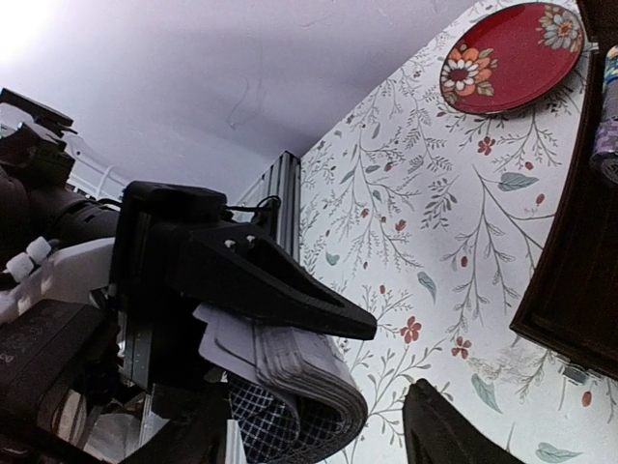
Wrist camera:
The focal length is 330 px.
What's the range from the camera to the dark-red dish near (x=512, y=57)? Answer in cm. Answer: 24.2 cm
I'm trying to figure out if the point at (x=206, y=229) or the point at (x=514, y=245) is closer to the camera. Which? Answer: the point at (x=206, y=229)
Nearer to camera: the point at (x=387, y=372), or the point at (x=224, y=72)? Answer: the point at (x=387, y=372)
camera to the point at (x=576, y=259) distance pls
Answer in cm. Answer: 13.9 cm
Distance between the dark-red dish near (x=512, y=57) and the point at (x=102, y=275) please
Answer in cm. Answer: 35.1 cm
What's the length of the vector from the point at (x=206, y=229) to the point at (x=576, y=259)? Answer in cm. Answer: 18.6 cm
Find the distance between the point at (x=102, y=275) and the camera. Answer in cm. Answer: 10.6 cm
